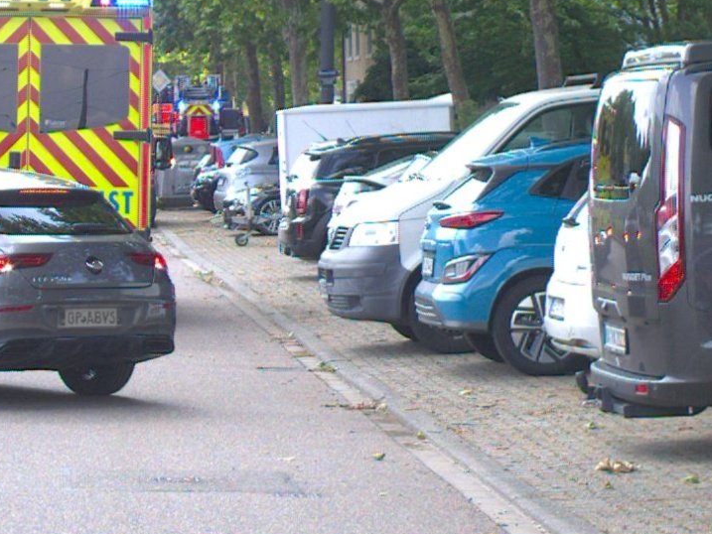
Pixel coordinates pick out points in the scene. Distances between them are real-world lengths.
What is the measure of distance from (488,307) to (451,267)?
877mm

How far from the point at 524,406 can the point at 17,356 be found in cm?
306

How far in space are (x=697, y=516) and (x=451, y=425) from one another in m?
4.90

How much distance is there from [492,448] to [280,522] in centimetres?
385

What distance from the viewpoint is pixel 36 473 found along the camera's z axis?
53.0ft

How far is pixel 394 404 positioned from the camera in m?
21.0

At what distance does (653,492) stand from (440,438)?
3423 millimetres

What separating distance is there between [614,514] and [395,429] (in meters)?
4.83

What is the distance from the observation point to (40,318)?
65.5 feet

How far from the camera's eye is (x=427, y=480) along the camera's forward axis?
1628cm

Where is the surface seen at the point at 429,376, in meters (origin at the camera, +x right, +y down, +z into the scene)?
(0.50, 0.74, 23.22)

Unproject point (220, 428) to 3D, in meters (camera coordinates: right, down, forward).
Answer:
(-0.76, 0.90, 19.09)

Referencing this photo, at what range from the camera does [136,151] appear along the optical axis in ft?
97.3

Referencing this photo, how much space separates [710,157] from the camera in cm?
1632

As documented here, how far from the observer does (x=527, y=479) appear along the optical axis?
53.7ft

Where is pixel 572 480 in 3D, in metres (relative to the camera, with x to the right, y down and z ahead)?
(1.02, 1.00, 16.16)

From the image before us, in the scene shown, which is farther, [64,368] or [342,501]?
[64,368]

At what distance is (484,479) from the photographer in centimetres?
1653

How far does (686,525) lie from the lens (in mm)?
14084
